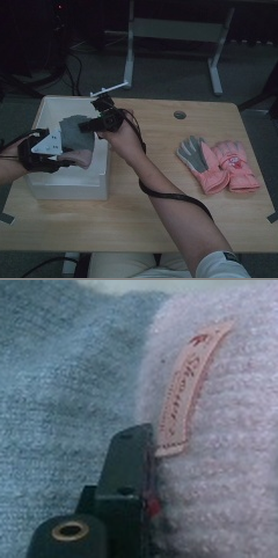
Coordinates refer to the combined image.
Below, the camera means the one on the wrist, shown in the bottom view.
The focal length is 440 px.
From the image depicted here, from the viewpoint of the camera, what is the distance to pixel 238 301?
4.16 inches

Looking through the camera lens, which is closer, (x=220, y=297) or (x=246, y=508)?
(x=246, y=508)

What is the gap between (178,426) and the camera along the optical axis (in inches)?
3.69

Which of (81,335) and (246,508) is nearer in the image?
(246,508)

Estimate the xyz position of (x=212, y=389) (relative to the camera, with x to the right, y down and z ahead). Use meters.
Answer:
(0.016, -0.006, 0.093)

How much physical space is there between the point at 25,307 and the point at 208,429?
0.228 ft

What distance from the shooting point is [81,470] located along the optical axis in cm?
11.5

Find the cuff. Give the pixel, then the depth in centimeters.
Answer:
[234, 429], 8.6 centimeters

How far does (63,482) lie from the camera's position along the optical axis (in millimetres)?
111

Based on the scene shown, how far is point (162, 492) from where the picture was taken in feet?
0.295

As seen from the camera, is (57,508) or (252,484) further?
(57,508)

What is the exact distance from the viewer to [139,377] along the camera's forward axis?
0.126m

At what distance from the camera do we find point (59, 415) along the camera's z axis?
114mm

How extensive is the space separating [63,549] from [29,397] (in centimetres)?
5.4

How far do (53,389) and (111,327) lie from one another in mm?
28

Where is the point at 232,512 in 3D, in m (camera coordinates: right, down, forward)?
(0.018, 0.018, 0.080)

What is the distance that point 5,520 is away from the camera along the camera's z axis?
0.103 metres
